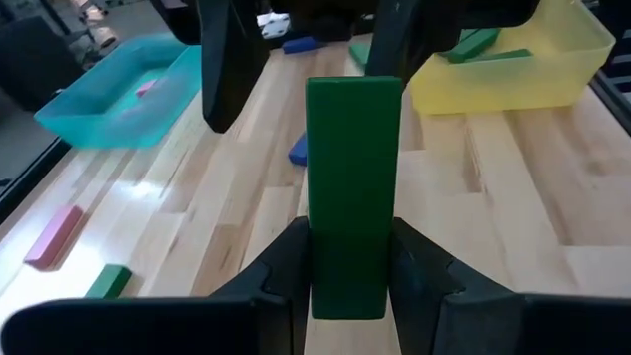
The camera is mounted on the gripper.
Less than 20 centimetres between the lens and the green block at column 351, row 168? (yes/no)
Yes.
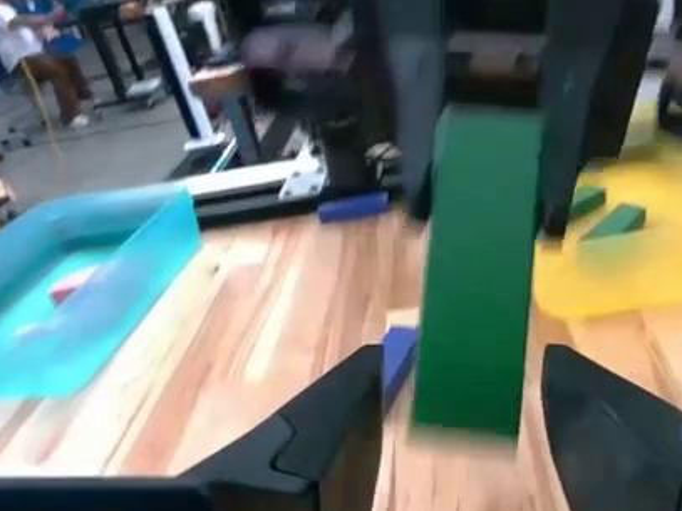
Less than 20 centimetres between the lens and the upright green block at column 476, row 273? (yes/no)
Yes.
